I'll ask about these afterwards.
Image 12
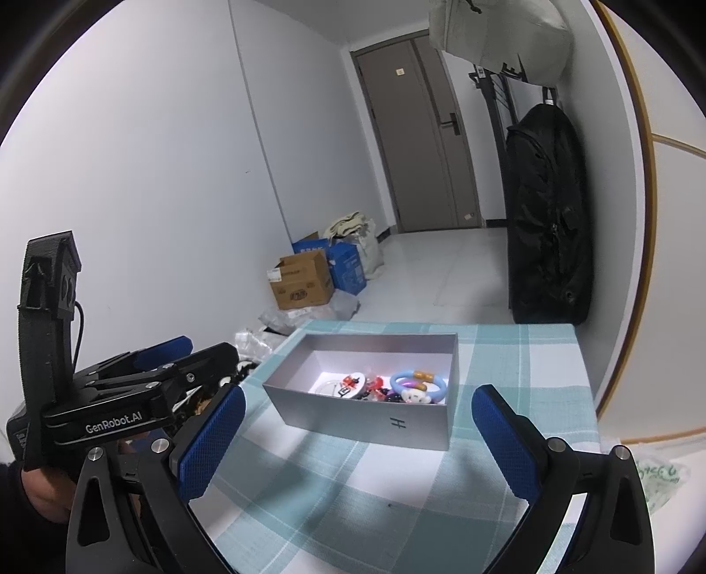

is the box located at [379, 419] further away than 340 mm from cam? No.
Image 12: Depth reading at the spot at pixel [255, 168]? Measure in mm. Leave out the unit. 1185
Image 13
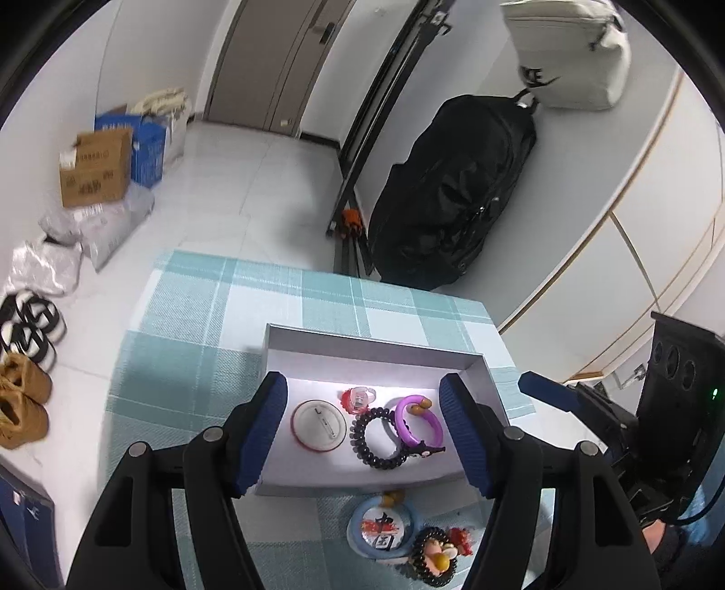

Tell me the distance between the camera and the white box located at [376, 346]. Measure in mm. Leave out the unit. 194
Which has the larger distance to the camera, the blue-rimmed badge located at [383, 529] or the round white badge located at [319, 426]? round white badge
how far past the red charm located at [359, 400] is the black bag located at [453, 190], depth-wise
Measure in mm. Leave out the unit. 207
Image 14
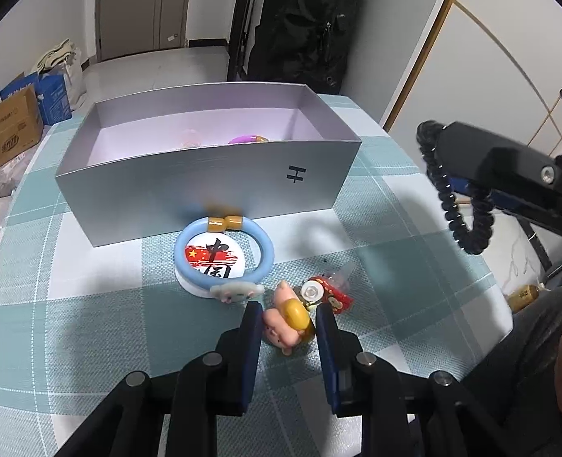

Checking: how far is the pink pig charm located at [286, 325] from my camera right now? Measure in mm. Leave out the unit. 111
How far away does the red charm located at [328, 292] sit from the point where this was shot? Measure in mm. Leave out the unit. 133
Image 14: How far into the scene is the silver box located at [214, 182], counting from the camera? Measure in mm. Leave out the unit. 131
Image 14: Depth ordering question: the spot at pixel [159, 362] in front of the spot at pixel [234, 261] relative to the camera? Yes.
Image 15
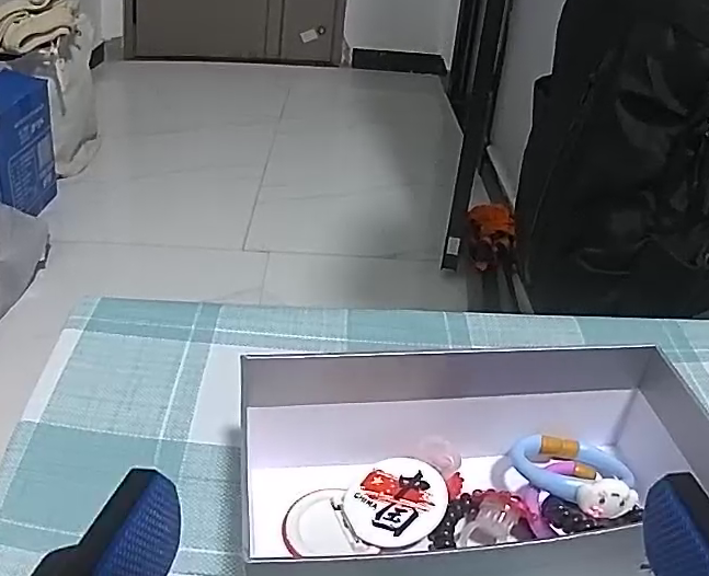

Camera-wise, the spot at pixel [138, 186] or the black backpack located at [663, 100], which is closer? black backpack located at [663, 100]
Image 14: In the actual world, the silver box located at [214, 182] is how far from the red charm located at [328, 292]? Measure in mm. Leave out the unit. 84
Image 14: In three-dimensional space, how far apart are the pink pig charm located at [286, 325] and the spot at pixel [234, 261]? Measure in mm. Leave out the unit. 51
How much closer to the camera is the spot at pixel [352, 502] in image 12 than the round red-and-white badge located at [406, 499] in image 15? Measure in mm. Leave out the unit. 76
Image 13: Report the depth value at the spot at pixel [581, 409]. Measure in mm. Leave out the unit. 150
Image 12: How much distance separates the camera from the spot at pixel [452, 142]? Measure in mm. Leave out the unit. 1945
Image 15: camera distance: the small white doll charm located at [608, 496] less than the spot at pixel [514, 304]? Yes.
